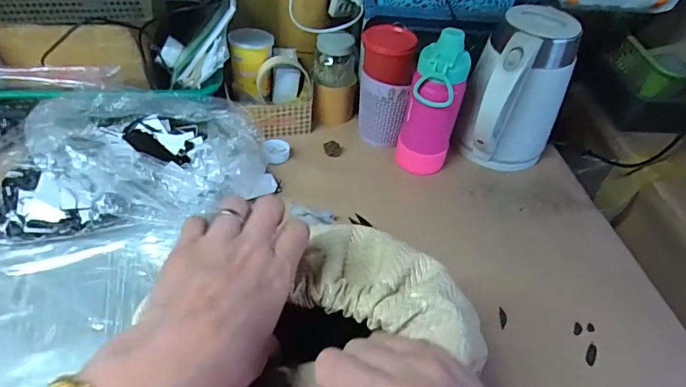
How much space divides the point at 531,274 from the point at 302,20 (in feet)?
1.72

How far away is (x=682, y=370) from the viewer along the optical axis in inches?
19.77

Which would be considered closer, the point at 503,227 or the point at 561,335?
the point at 561,335

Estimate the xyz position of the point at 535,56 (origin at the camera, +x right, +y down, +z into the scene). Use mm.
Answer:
(252, -179, 582)

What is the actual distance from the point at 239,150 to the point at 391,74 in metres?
0.24

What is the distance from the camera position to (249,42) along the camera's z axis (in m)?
0.69

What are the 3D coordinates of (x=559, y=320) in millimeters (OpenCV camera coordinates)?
(257, 151, 528)

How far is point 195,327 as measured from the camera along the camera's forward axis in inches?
8.40

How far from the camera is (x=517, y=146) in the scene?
682 millimetres

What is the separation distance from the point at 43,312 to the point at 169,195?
0.596 feet

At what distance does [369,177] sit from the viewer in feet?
2.38

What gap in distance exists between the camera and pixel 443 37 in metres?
0.58

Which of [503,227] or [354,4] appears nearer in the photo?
[503,227]

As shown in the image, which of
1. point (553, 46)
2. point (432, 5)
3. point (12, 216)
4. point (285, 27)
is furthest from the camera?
point (285, 27)

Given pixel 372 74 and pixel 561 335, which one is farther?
pixel 372 74

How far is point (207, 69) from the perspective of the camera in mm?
644

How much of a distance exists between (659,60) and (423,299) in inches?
30.11

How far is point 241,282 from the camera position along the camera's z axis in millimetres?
240

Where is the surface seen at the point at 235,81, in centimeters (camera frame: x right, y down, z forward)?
(-17.7, -18.4, 72.7)

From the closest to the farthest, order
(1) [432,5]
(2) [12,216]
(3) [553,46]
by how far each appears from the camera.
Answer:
(2) [12,216], (3) [553,46], (1) [432,5]

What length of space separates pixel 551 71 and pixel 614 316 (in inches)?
12.84

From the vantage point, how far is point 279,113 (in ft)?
2.30

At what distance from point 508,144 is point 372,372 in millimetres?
544
